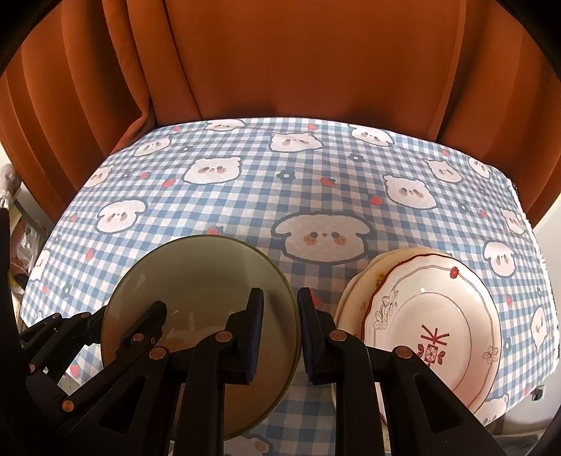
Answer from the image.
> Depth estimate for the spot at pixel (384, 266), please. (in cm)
18 cm.
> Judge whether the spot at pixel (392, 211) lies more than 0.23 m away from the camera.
Yes.
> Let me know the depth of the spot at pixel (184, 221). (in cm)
28 cm.
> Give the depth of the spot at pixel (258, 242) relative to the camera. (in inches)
10 in.
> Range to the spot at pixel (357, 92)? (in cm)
36 cm.
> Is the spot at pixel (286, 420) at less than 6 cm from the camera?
No.
